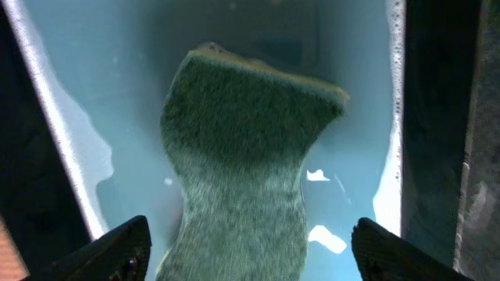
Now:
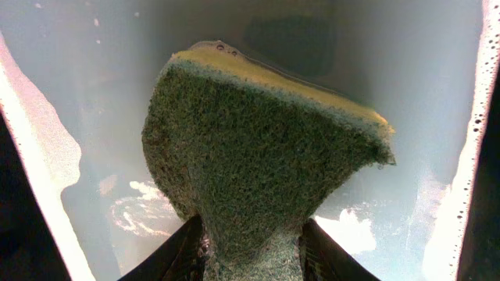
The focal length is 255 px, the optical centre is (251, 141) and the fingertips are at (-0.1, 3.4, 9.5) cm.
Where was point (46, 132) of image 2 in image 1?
[83, 137]
